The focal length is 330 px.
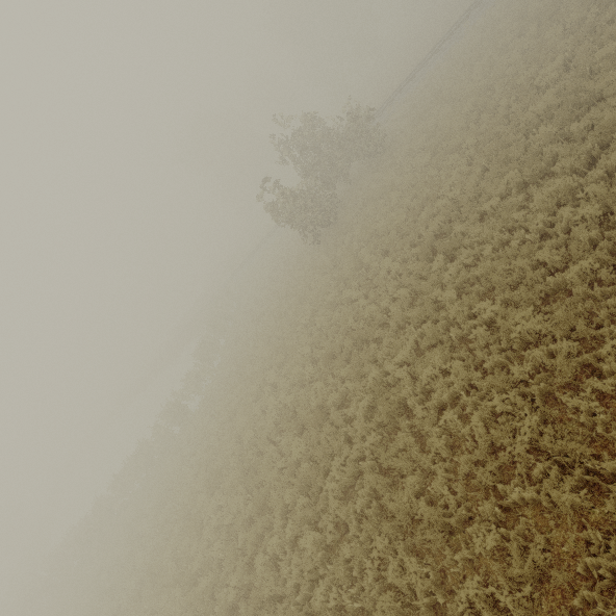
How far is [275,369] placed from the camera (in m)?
17.4

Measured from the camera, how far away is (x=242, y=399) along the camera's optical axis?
58.7ft

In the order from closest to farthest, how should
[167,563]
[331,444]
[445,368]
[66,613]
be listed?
[445,368], [331,444], [167,563], [66,613]

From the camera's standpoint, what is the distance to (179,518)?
48.8ft

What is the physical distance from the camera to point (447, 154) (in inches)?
619

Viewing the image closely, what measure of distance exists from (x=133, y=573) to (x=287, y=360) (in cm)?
1278

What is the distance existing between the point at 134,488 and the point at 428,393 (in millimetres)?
25538

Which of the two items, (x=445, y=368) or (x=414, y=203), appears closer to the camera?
(x=445, y=368)

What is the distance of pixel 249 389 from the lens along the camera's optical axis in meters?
18.0

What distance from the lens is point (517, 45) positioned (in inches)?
657

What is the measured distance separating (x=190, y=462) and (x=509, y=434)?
16850 mm

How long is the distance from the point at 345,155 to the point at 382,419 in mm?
20744

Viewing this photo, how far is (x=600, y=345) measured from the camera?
6.65 meters

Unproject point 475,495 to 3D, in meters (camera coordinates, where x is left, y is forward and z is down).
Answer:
(-3.37, 6.75, 3.81)

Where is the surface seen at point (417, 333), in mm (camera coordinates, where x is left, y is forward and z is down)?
(-3446, 10569, 815)

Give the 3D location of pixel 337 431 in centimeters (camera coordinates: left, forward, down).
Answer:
(-93, 1052, 392)

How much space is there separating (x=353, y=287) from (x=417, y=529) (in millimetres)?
10273

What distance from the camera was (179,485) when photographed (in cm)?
1730

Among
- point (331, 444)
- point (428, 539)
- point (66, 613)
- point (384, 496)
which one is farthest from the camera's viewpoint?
point (66, 613)

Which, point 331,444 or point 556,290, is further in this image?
point 331,444

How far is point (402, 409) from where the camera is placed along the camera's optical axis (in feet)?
31.1

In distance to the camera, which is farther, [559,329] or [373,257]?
[373,257]
